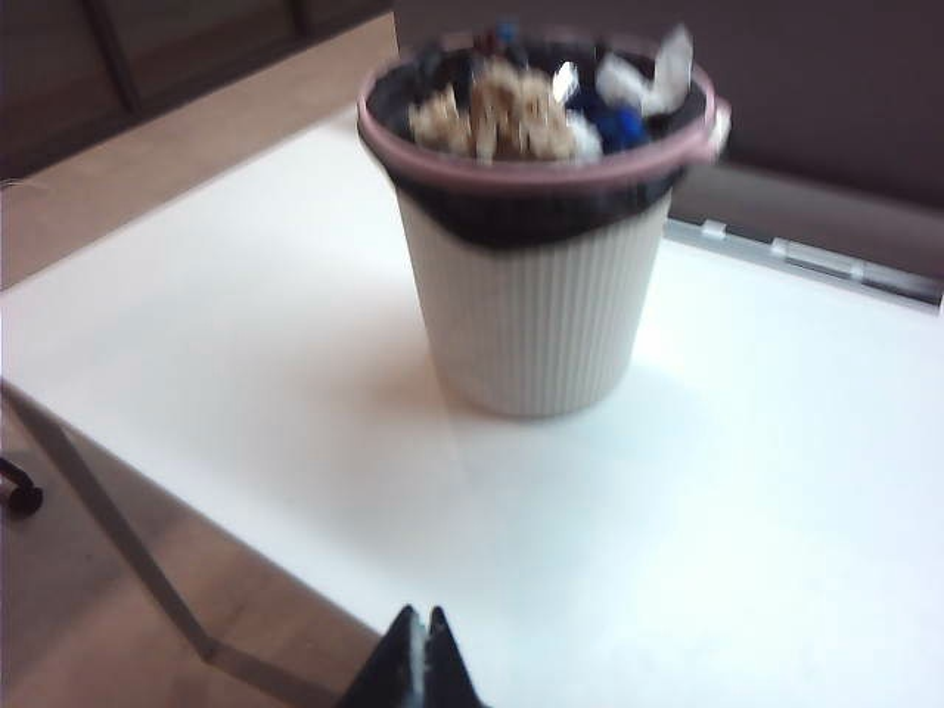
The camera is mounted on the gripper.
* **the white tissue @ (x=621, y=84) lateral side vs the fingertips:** Right
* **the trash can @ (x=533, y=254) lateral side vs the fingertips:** Right
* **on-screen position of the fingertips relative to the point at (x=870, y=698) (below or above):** Above
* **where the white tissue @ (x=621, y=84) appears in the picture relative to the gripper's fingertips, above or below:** Above
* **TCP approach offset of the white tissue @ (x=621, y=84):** 44 cm
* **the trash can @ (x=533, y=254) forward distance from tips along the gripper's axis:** 34 cm
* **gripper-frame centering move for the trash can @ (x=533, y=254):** 4 cm right / 9 cm down
